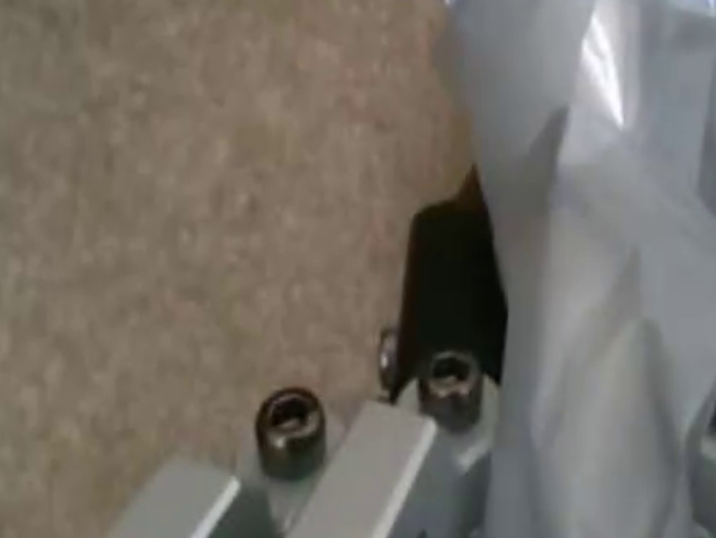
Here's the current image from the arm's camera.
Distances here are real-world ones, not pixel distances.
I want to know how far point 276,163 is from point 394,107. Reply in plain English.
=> The real-world distance between point 276,163 and point 394,107 is approximately 6.3 centimeters.
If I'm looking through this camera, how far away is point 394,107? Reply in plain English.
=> Point 394,107 is at a depth of 39.7 centimeters.
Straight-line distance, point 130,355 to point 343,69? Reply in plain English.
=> The vector from point 130,355 to point 343,69 has a length of 14.1 centimeters.
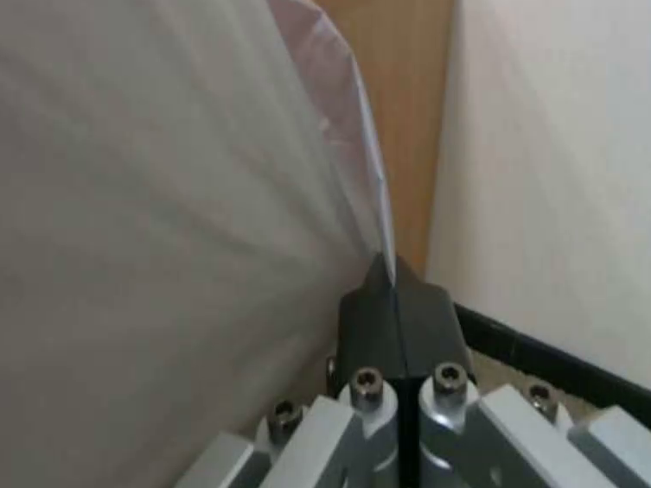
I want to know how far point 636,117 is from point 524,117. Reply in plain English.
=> The real-world distance between point 636,117 and point 524,117 is approximately 12.5 centimeters.
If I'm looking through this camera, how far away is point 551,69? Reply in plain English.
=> Point 551,69 is at a depth of 48.7 centimeters.
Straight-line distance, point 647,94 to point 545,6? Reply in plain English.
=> The vector from point 647,94 to point 545,6 has a length of 13.6 centimeters.
